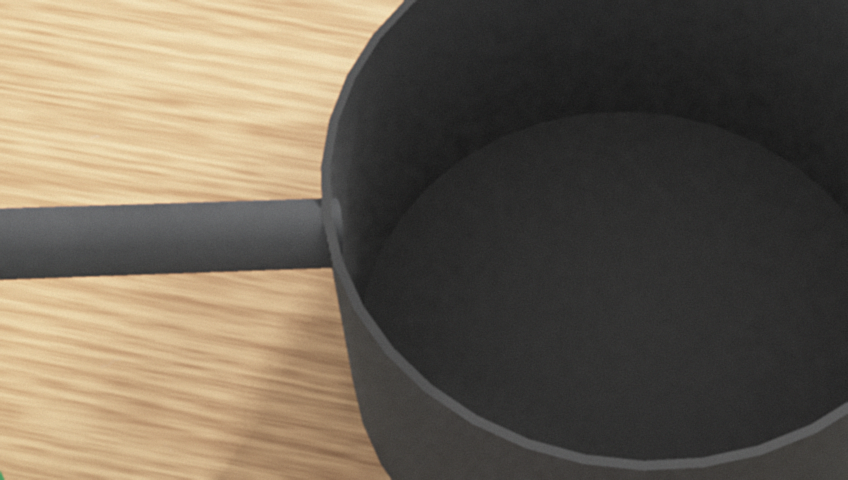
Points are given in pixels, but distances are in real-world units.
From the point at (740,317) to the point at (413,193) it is 4.9 inches.
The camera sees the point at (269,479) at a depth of 32.7 inches.
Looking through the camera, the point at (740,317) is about 33.5 inches away.
